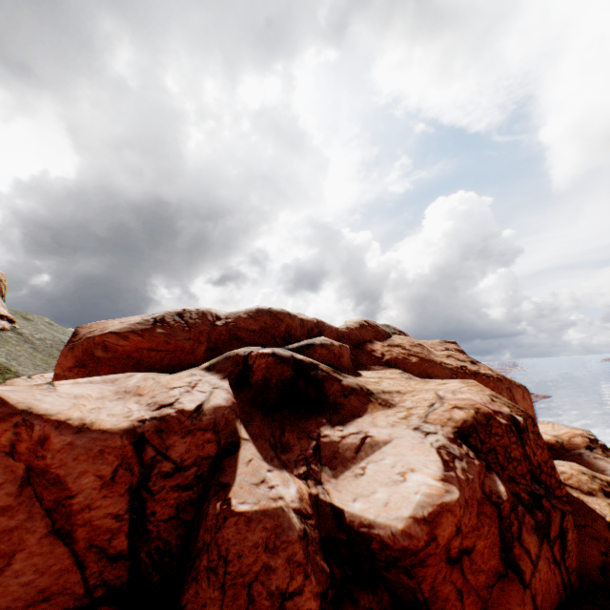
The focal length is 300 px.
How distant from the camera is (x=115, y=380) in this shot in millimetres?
17469

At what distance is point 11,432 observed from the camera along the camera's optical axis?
466 inches

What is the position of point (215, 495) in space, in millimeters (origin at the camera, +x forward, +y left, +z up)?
(12562, 3671, -7832)

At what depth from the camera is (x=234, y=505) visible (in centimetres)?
1170

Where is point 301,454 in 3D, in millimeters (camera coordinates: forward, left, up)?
(15125, 165, -7397)

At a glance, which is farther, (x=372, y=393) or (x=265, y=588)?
(x=372, y=393)

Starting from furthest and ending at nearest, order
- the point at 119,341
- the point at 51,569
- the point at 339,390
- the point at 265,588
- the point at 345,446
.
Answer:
the point at 119,341, the point at 339,390, the point at 345,446, the point at 51,569, the point at 265,588

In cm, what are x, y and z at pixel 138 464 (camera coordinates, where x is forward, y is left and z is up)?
(1304, 711, -683)

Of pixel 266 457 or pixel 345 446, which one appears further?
pixel 345 446

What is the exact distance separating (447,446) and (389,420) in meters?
3.65

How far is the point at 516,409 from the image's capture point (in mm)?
19062

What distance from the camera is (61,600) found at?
10969 mm

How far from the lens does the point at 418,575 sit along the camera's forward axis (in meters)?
10.6

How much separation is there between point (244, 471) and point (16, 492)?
27.3 feet

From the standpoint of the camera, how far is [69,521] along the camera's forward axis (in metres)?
11.5

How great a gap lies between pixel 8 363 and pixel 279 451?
5487cm

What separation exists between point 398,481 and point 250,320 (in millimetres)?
17032

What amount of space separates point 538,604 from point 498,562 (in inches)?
79.3

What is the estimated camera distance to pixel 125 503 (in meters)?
12.3

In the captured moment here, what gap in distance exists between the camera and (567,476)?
21266 mm

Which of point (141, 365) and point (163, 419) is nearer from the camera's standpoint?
point (163, 419)

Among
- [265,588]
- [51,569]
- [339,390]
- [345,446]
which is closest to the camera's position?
[265,588]

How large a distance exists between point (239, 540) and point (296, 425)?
21.9 ft
